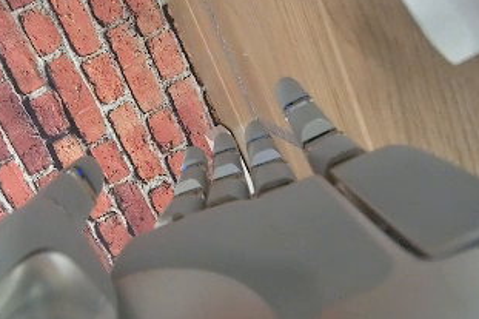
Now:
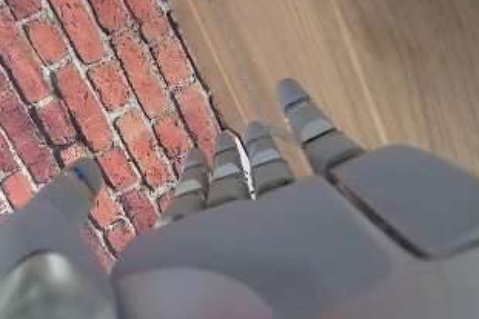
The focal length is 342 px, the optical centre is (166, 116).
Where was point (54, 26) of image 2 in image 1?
[49, 17]
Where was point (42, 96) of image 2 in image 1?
[35, 86]
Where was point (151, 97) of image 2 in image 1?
[145, 91]
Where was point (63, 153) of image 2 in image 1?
[56, 144]
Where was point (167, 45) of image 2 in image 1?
[162, 39]
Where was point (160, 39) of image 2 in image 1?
[156, 32]
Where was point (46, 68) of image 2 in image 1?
[41, 59]
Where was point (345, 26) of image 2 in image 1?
[327, 18]
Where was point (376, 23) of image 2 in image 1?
[355, 14]
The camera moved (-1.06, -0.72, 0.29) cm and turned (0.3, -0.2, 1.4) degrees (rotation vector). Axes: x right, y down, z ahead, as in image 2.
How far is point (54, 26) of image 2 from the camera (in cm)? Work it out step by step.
In image 1: (49, 17)
Lens distortion: small, but non-square pixels can throw off triangulation
Estimated depth ≈ 68.3 cm
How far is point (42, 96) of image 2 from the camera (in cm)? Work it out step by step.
In image 1: (35, 86)
Lens distortion: small
Without the rotation = (35, 86) rotated by (-0.3, 0.2, -1.4) degrees = (36, 91)
Parallax in x = 36 - 42 = -6 px, too small to triangulate
Estimated depth ≈ 70.2 cm
